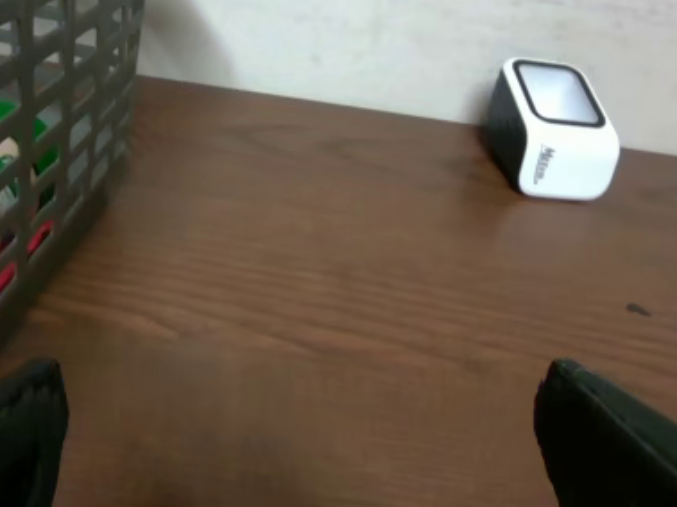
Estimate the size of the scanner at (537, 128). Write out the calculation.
True size ≈ 13.1 cm
Opposite edges: (482, 117), (621, 145)
Size in the image = √((621 − 482)² + (145 − 117)²) = 142 px
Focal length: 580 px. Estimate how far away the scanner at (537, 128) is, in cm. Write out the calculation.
Depth = focal length × true size ÷ size in the image = 580 × 13.1 ÷ 142 = 53.5 cm
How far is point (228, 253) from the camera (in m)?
0.379
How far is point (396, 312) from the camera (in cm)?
35.5
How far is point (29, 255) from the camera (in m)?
0.304
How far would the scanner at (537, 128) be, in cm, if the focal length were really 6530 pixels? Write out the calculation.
Depth = focal length × true size ÷ size in the image = 6530 × 13.1 ÷ 142 = 602.4 cm
